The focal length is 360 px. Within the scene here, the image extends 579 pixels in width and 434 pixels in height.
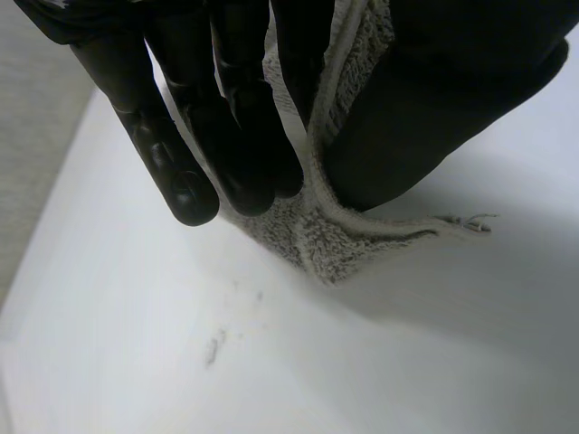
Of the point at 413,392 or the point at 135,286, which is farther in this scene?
the point at 135,286

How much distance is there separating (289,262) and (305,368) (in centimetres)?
5.8

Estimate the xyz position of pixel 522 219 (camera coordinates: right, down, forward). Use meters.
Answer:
(0.090, 0.000, 0.136)

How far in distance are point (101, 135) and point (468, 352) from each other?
0.57m

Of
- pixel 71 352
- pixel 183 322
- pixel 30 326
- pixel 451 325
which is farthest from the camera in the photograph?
pixel 30 326

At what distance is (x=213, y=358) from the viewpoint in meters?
0.23

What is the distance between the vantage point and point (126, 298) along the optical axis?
34.5 cm

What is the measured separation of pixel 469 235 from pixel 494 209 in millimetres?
15

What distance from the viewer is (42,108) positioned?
1.987ft

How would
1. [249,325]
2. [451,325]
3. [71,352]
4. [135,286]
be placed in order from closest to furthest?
[451,325], [249,325], [135,286], [71,352]

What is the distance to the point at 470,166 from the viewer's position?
0.510 ft

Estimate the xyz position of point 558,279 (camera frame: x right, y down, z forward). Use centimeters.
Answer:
(9.4, 2.1, 12.3)

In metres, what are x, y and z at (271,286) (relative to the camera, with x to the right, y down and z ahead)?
(-0.011, 0.040, 0.214)

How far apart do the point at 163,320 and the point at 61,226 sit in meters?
0.37

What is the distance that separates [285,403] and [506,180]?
149 millimetres

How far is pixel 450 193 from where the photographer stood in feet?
0.52

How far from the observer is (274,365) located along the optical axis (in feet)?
0.64

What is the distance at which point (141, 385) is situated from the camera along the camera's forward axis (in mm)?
283

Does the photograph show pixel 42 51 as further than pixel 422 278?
Yes

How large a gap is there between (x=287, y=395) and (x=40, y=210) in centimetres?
64.9

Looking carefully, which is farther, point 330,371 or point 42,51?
point 42,51

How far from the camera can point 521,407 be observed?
0.388 ft

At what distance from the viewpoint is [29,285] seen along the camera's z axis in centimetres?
57.1
